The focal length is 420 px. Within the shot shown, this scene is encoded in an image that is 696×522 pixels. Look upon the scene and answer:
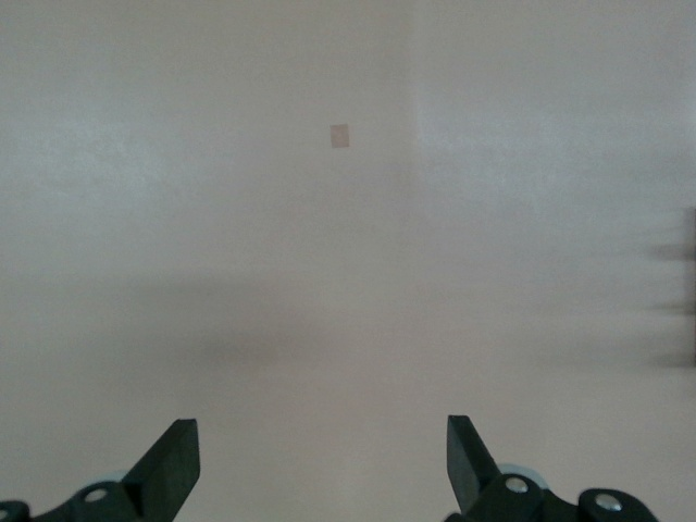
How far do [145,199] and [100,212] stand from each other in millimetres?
67

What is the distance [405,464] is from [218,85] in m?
0.596

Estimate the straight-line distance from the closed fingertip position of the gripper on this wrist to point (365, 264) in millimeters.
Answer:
427

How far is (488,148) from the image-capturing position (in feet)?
1.852

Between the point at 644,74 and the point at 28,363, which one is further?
the point at 28,363

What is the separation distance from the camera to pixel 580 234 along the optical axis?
0.574m

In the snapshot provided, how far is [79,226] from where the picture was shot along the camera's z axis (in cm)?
58.7

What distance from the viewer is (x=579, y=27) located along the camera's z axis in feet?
1.788

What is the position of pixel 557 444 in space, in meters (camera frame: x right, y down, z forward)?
(0.299, 0.259, 0.607)

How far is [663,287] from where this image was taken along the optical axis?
0.580 m

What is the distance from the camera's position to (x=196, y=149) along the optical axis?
0.573 m

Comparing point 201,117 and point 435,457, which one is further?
point 435,457

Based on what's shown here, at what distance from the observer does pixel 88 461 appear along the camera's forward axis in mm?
626

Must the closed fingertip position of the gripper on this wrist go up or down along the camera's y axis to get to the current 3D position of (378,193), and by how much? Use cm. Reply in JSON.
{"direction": "up", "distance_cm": 16.1}

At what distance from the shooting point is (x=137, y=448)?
24.48 inches

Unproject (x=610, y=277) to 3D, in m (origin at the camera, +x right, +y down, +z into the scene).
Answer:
(0.359, 0.017, 0.580)

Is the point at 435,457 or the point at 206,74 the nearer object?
the point at 206,74

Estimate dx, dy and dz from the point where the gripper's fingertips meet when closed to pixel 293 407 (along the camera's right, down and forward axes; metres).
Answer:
(-0.074, 0.143, 0.446)

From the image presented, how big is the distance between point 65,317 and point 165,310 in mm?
148

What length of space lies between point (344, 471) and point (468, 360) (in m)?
0.245

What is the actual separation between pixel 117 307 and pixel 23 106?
0.988 feet

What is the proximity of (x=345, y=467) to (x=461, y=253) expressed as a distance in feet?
1.161

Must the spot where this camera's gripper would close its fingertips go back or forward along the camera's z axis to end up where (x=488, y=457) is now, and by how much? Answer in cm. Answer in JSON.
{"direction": "back", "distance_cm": 4.5}

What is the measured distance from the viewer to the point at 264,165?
0.574 meters

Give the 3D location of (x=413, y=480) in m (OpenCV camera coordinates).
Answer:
(0.092, 0.316, 0.618)
